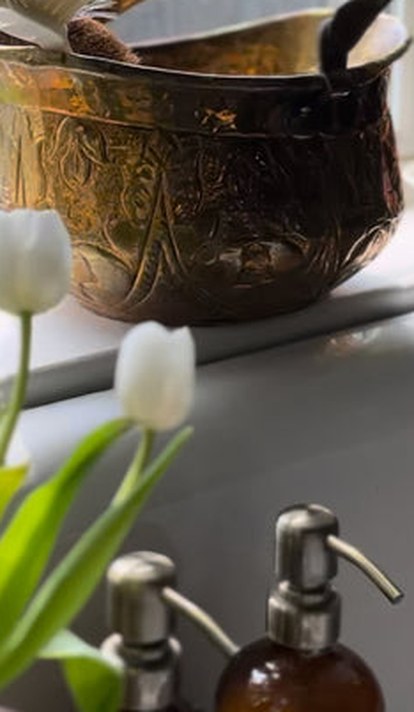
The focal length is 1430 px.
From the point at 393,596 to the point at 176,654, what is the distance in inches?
4.0

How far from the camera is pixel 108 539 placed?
17.8 inches

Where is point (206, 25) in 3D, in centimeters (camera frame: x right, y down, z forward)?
(0, -24, 103)

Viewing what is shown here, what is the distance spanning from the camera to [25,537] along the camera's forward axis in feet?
1.55

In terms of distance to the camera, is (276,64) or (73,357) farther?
(276,64)

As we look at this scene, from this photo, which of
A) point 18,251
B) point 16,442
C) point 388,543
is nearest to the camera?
point 18,251

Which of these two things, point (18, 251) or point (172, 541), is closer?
point (18, 251)

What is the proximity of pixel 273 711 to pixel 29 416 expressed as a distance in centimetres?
18

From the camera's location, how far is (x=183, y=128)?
695mm

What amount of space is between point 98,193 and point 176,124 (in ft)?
0.18

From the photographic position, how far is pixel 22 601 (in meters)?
0.47

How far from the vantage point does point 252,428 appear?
2.29 feet

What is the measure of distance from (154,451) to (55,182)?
159mm

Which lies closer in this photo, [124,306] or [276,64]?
[124,306]

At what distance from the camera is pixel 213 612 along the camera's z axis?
70 centimetres

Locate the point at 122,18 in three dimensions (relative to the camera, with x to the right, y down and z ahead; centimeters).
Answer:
(-6, -24, 98)

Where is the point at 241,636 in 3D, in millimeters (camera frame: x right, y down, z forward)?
(16, 136, 716)

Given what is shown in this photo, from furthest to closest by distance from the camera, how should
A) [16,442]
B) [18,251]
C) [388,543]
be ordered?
1. [388,543]
2. [16,442]
3. [18,251]

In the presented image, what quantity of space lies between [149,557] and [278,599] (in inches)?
2.6

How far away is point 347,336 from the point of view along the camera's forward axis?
795 millimetres

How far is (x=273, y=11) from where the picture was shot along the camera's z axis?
1.08 metres

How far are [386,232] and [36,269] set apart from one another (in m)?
0.37

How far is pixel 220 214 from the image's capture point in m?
0.71
